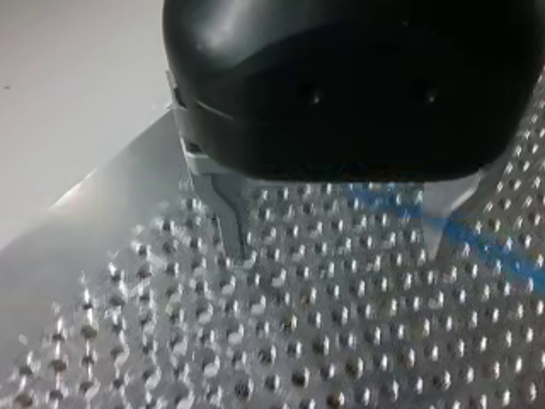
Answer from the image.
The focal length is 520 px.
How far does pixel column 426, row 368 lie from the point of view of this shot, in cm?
26.1 centimeters
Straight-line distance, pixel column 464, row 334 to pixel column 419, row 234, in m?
0.066 meters
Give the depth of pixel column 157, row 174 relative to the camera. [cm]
32.8 centimeters
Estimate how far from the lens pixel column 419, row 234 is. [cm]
31.1 centimeters
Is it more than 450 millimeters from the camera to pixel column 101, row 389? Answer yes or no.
No
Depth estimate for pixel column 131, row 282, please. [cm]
28.3 centimeters
